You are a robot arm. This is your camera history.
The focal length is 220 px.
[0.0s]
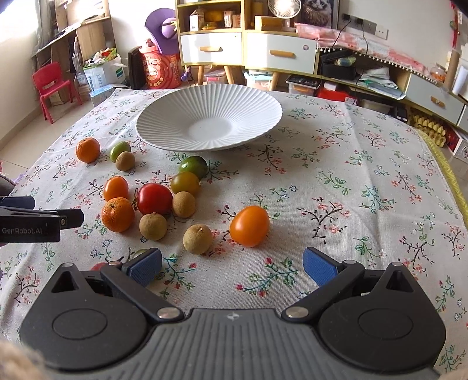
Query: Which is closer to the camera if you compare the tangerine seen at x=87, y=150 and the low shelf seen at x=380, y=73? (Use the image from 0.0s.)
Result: The tangerine.
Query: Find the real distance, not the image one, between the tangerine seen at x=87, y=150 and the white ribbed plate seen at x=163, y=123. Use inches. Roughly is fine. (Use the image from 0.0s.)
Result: 5 inches.
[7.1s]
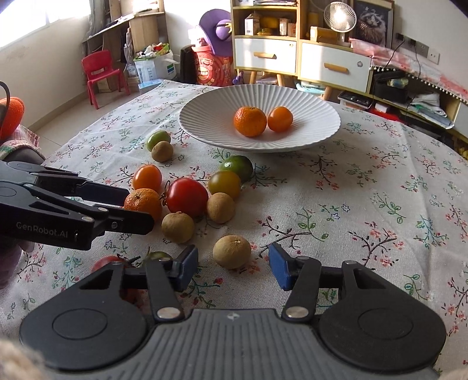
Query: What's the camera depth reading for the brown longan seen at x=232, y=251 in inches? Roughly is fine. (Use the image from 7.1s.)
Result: 6 inches.
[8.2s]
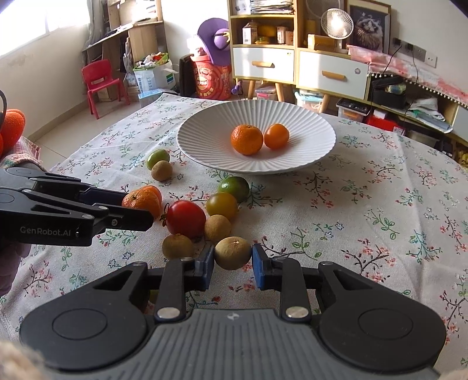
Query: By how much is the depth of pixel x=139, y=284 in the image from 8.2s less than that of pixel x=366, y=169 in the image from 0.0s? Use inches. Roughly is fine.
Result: 7 inches.
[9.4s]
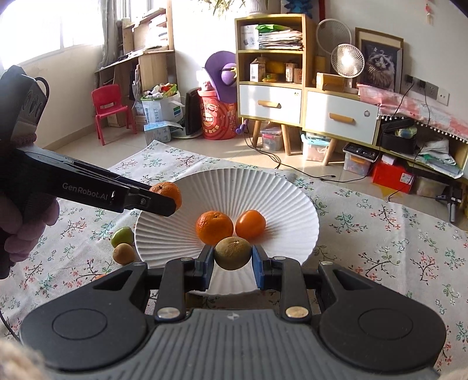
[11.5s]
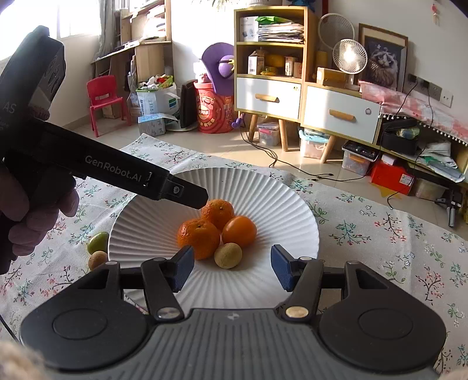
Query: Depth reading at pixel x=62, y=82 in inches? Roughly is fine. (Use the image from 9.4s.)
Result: 59 inches.
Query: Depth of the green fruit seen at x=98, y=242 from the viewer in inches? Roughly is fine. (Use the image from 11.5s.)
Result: 8 inches.
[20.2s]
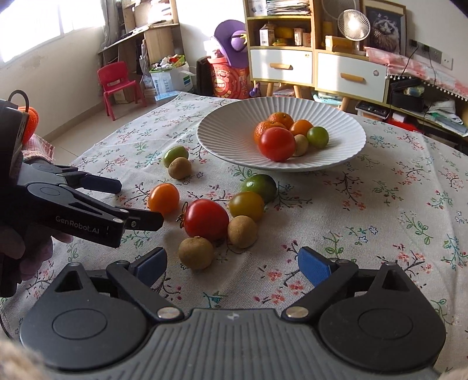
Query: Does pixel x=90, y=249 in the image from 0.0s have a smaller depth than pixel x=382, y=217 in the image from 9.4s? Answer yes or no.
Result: Yes.
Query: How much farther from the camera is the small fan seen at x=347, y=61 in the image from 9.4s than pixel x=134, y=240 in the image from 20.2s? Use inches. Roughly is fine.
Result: 24 inches.
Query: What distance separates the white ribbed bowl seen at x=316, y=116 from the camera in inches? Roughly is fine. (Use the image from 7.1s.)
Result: 11 inches.
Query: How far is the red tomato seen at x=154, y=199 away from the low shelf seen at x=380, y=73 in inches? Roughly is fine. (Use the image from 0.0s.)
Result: 50 inches.
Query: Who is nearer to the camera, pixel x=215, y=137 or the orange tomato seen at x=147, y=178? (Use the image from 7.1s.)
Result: The orange tomato seen at x=147, y=178.
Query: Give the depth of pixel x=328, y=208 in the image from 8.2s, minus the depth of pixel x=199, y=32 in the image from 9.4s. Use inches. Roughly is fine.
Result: -42 inches.
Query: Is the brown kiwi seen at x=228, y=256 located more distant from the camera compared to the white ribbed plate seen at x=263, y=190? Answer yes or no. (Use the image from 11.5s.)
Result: No.
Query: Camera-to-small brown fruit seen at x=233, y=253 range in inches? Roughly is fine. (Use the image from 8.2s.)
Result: 5 inches.
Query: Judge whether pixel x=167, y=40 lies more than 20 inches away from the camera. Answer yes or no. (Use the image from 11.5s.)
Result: Yes.
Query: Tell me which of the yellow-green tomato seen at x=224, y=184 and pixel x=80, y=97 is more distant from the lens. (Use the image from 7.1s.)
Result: Pixel x=80, y=97.
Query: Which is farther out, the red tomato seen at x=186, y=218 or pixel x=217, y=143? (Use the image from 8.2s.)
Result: Pixel x=217, y=143.
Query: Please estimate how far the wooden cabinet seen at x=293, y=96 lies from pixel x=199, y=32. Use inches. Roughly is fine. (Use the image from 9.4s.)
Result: 38 inches.
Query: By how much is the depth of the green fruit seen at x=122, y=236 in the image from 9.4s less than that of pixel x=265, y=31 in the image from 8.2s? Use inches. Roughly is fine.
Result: 29 inches.
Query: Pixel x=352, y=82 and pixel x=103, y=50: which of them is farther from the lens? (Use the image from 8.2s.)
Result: Pixel x=103, y=50.
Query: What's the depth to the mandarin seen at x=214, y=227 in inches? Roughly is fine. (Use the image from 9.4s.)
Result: 9 inches.
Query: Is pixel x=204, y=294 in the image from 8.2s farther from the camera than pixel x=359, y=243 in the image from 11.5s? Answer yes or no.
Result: No.
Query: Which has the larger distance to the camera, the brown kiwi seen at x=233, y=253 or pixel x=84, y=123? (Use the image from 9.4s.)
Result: Pixel x=84, y=123.
